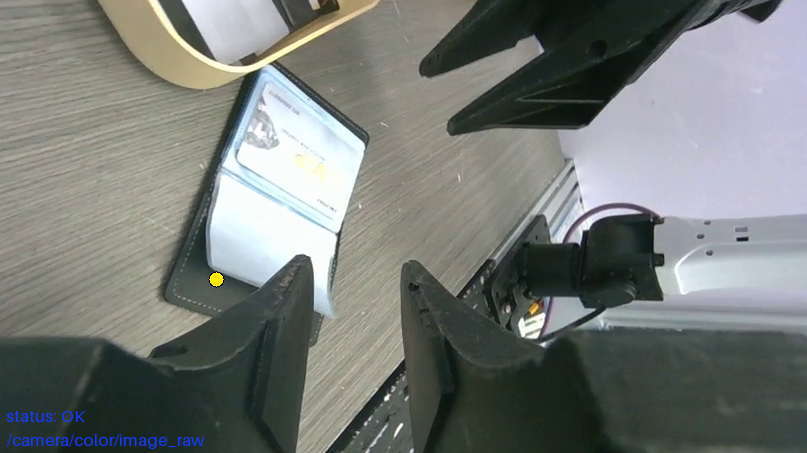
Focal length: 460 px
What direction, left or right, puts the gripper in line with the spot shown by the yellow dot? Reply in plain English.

Left, that's it.

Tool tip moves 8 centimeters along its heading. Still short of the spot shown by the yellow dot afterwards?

no

